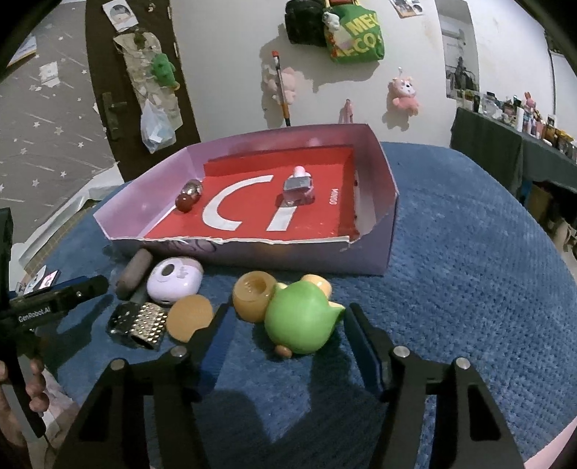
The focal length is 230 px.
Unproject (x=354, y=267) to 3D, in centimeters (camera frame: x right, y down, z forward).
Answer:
(4.7, 2.3, 15.4)

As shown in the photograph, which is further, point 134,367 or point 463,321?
point 463,321

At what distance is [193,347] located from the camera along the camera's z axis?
0.237 feet

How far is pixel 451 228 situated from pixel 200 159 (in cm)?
39.7

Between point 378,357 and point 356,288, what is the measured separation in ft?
0.285

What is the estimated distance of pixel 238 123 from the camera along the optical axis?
140.0 centimetres

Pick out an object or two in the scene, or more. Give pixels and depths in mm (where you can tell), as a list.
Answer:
- green printed bag (356, 38)
- pink plush toy (404, 92): 997 mm
- dark brown wooden door (104, 70)
- white plaster wall (229, 70): 1149 mm
- cluttered dark-draped side table (507, 150)

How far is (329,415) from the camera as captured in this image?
8.7 centimetres

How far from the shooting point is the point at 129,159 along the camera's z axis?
0.850 metres

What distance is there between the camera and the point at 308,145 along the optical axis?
318mm

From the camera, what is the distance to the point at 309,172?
1.025ft

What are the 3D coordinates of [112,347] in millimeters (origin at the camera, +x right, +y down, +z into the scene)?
(-153, 94, 131)

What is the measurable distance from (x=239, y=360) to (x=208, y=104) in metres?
1.648

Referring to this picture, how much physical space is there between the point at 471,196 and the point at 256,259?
0.936 ft

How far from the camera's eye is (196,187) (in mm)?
306

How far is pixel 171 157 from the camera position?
0.330 metres

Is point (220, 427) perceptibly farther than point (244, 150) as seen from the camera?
No

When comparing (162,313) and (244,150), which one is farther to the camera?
(244,150)
